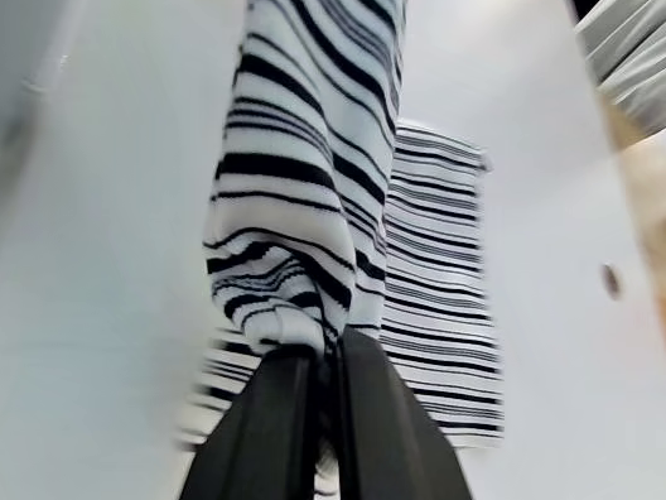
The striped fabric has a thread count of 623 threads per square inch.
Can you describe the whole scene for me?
Dark gripper fingers hold a bunched piece of white fabric with black stripes, and more of the same striped fabric lies flat beneath it on a pale surface. A blurry grey shape is at the upper left. At the upper right there is something pale and wrinkled beside a tan edge.
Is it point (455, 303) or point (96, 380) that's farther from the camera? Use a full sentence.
Between point (96, 380) and point (455, 303), the one that lies farther from the camera is point (455, 303).
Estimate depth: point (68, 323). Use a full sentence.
The camera sees point (68, 323) at a depth of 16.5 cm.
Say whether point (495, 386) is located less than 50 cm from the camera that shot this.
yep
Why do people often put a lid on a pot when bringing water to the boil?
The lid keeps heat in, so the water boils sooner.
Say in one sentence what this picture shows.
A dark gripper is pinching black-and-white striped fabric above a pale surface.
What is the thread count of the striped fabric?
The striped fabric has a thread count of 623 threads per square inch.
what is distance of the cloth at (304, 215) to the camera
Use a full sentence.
The cloth at (304, 215) has a depth from the camera of 9.7 cm.
